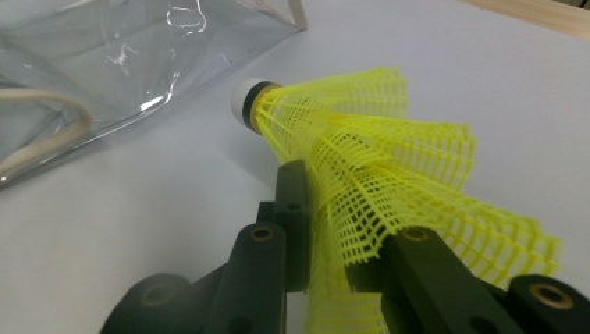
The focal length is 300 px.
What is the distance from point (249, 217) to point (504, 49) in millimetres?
227

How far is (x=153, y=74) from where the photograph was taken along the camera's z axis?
0.749 ft

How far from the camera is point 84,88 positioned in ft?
0.728

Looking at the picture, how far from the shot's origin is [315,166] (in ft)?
0.333

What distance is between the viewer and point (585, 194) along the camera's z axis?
15.4 cm

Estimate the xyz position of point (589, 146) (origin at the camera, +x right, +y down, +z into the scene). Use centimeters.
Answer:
(16.7, -1.1, 17.1)

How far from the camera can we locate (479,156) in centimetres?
17.1

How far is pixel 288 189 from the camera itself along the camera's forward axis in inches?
3.35

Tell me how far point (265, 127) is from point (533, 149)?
15.4 cm

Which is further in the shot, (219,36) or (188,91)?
(219,36)

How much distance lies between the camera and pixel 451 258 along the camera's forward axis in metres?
0.062

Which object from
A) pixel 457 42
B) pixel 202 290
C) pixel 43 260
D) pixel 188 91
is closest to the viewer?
pixel 202 290

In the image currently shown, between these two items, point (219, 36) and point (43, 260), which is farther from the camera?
point (219, 36)

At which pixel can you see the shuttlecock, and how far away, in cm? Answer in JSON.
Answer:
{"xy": [361, 139], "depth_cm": 10.9}

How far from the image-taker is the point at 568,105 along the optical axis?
191 millimetres

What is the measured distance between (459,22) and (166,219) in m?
0.269

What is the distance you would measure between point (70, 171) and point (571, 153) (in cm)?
28.8

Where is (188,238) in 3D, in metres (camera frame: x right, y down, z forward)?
(-0.053, 0.036, 0.149)
